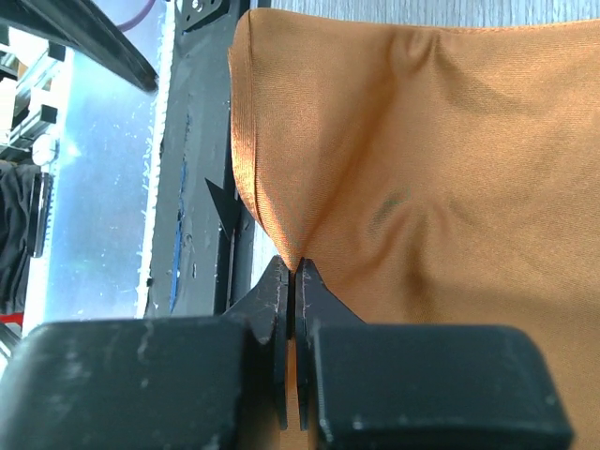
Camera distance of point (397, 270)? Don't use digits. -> eighteen centimetres
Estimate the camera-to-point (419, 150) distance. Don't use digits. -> eighteen centimetres
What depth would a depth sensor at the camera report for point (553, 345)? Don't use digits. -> fourteen centimetres
